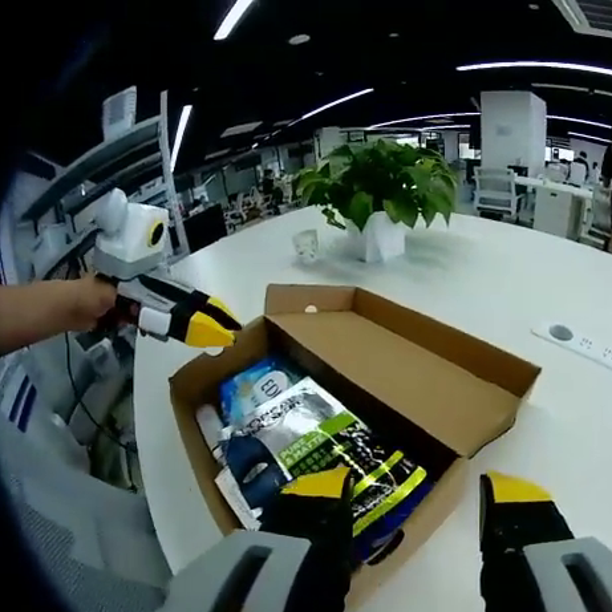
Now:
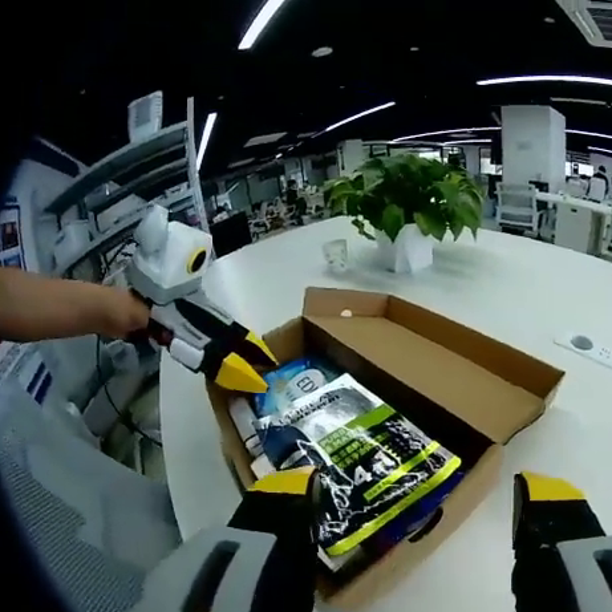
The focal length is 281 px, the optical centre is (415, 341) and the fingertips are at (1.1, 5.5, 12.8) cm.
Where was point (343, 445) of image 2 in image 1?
[303, 457]
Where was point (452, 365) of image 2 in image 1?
[420, 363]
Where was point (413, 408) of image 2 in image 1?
[375, 415]
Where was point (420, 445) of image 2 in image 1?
[382, 456]
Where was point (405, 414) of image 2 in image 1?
[367, 422]
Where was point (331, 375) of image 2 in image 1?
[295, 377]
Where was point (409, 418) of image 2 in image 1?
[371, 426]
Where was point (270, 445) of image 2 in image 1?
[232, 457]
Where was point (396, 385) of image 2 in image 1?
[357, 391]
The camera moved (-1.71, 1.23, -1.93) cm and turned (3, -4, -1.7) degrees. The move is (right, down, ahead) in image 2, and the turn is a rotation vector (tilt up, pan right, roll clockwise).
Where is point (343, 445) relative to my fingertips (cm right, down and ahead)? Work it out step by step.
In image 1: (303, 457)
Lens distortion: too large to triangulate
Depth: about 21.2 cm
Right of the camera: about -5.8 cm
Down from the camera: about 8.5 cm
From the fingertips = (right, down, depth) - fingertips = (-5.8, 8.5, 21.2) - (1.1, 5.5, 12.8) = (-6.9, 3.0, 8.4) cm
Would the fingertips close on that exact spot? no
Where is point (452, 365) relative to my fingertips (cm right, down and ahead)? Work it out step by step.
In image 1: (420, 363)
Lens distortion: small
Without the rotation = (420, 363) rotated by (-3, 4, 1.7) degrees = (439, 378)
Parallax in x = 439 - 452 = -13 px
Pixels from centre = 439 - 415 = 24 px
Depth = (focal length * move right - pixels from centre * move ahead) / parallax = (281 * (-1.71) - 24 * (-1.93)) / (-13) = (-480.51 - (-46.32)) / (-13) = -434.19 / (-13) = 33.4 cm
Right of the camera = (x - centre x) * depth / focal length = (452 - 415) * 33.4 / 281 = 4.4 cm
Down from the camera = (y - centre y) * depth / focal length = (365 - 341) * 33.4 / 281 = 2.9 cm
From the fingertips = (right, down, depth) - fingertips = (4.4, 2.9, 33.4) - (1.1, 5.5, 12.8) = (3.3, -2.6, 20.6) cm
Would the fingertips close on that exact spot? no
